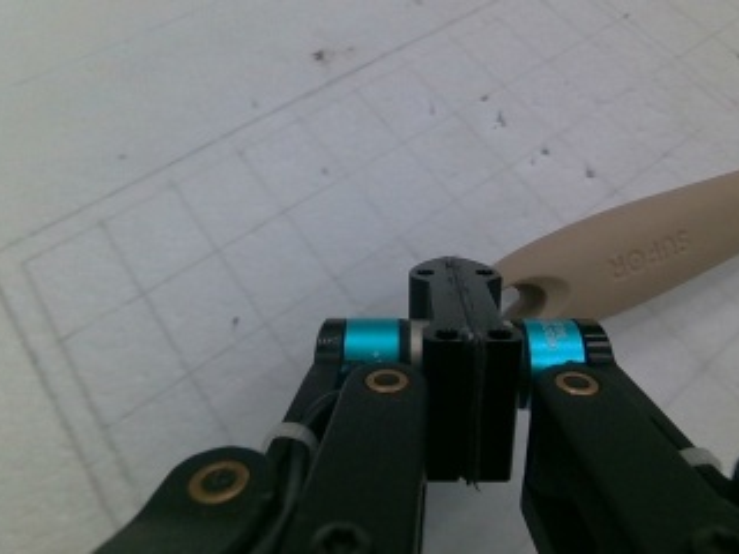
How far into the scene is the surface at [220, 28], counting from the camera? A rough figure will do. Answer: approximately 16 centimeters
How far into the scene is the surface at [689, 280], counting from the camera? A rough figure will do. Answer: approximately 12 centimeters
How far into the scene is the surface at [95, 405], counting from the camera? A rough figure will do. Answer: approximately 11 centimeters
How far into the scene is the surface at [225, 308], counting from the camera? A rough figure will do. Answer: approximately 12 centimeters
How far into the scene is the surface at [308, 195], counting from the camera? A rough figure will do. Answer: approximately 14 centimeters
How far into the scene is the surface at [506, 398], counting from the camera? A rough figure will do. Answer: approximately 7 centimeters
